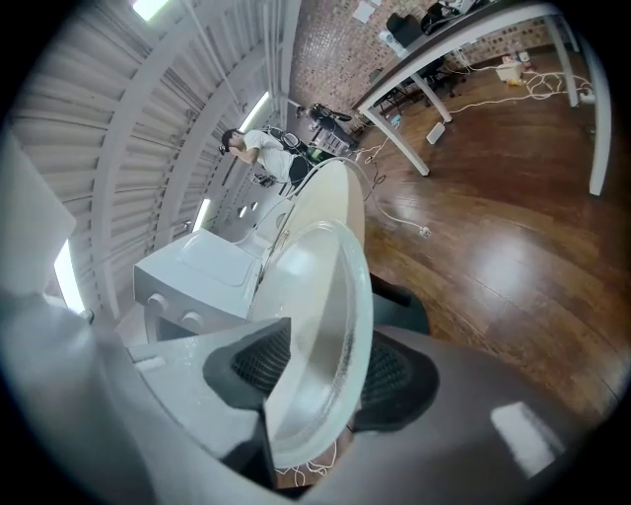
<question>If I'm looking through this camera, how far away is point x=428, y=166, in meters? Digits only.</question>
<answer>0.925</answer>
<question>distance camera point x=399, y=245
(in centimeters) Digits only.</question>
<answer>92.5</answer>
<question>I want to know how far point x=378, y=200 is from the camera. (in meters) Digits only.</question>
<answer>1.348</answer>
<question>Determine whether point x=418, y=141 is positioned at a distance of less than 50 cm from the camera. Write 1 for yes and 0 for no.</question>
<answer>0</answer>
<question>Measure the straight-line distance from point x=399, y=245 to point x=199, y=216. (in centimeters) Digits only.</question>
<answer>377.8</answer>
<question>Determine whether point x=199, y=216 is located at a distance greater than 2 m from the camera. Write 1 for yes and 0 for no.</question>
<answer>1</answer>
